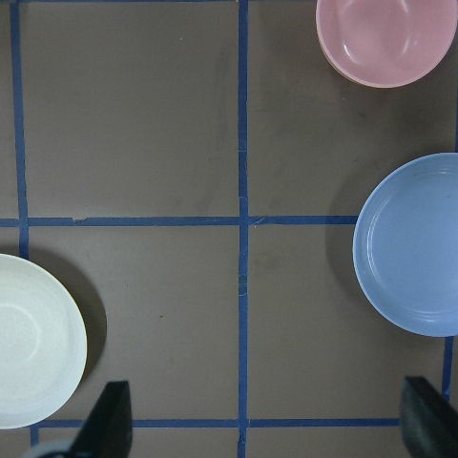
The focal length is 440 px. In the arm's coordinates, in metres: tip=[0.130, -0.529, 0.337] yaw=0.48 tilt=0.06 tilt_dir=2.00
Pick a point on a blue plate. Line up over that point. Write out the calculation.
Blue plate: pixel (443, 239)
Spot straight below the gripper: (240, 265)
Error right in the picture ~ 0.226 m
Error up in the picture ~ 0.027 m
Picture right, in the arm's axes = (cos(yaw), sin(yaw)) = (cos(0.48), sin(0.48)) = (0.887, 0.462)
Picture up, in the arm's axes = (-sin(yaw), cos(yaw)) = (-0.462, 0.887)
Move = error right * picture right + error up * picture up = 0.226 * (0.887, 0.462) + 0.027 * (-0.462, 0.887) = (0.188, 0.128) m
New position = tip + move = (0.130, -0.529) + (0.188, 0.128) = (0.318, -0.401) m
Length of the move = sqrt(0.188**2 + 0.128**2) = 0.227 m
Already lined up (within 0.02 m)? 0.227 >= 0.02, so no
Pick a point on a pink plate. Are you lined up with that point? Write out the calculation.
Pink plate: pixel (382, 43)
Spot straight below the gripper: (240, 265)
Error right in the picture ~ 0.153 m
Error up in the picture ~ 0.237 m
Picture right, in the arm's axes = (cos(yaw), sin(yaw)) = (cos(0.48), sin(0.48)) = (0.887, 0.462)
Picture up, in the arm's axes = (-sin(yaw), cos(yaw)) = (-0.462, 0.887)
Move = error right * picture right + error up * picture up = 0.153 * (0.887, 0.462) + 0.237 * (-0.462, 0.887) = (0.026, 0.281) m
New position = tip + move = (0.130, -0.529) + (0.026, 0.281) = (0.156, -0.248) m
Length of the move = sqrt(0.026**2 + 0.281**2) = 0.282 m
Lined up (within 0.02 m)? 0.282 >= 0.02, so no
